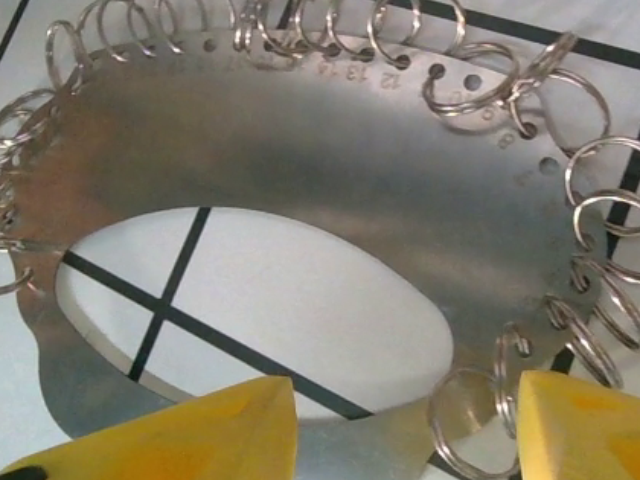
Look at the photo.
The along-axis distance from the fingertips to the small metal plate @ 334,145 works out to 2.9 inches.
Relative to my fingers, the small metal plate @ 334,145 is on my left.
